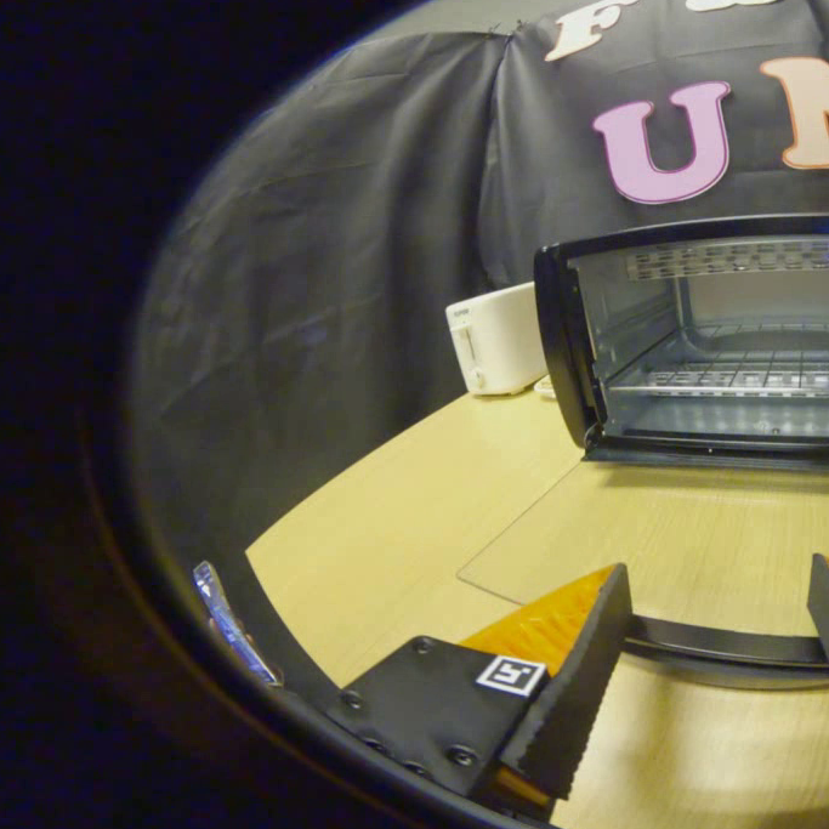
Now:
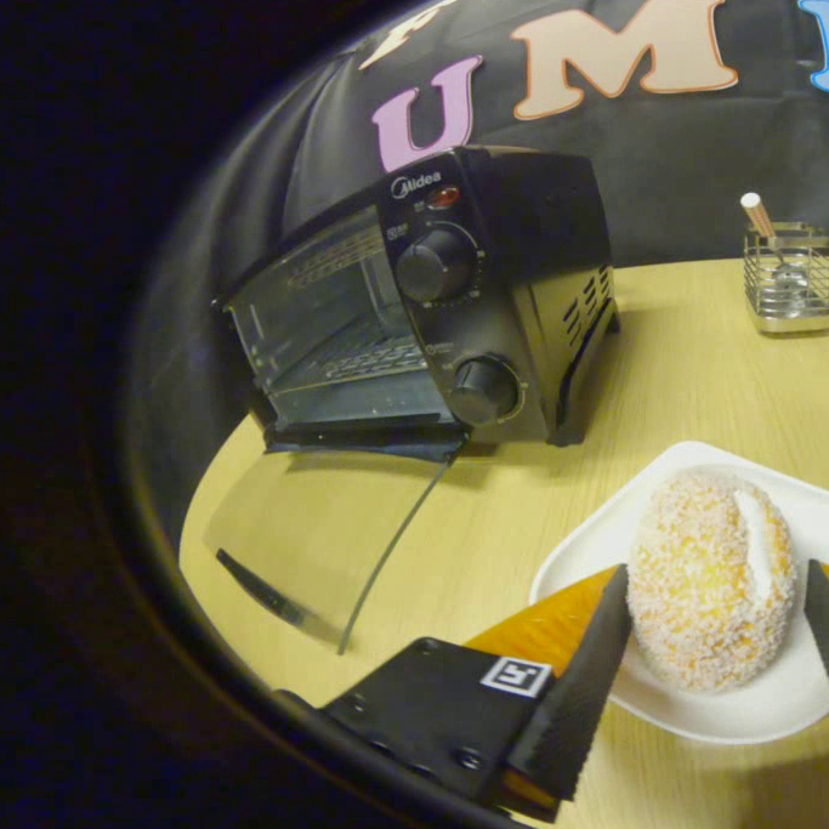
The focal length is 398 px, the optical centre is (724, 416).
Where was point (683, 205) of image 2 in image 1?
out of view
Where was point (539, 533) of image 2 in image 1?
out of view
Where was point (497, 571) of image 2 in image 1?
out of view
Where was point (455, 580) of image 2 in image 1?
out of view
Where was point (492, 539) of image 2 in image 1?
out of view
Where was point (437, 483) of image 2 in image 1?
out of view
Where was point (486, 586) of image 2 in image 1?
out of view
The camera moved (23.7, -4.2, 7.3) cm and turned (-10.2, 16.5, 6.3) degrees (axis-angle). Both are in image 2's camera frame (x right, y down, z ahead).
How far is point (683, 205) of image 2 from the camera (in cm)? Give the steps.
Match in image 1: out of view, so can't triangulate
Depth by eye ≈ 54.1 cm
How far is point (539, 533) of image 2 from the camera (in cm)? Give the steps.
Match in image 1: out of view, so can't triangulate
Depth by eye ≈ 18.5 cm
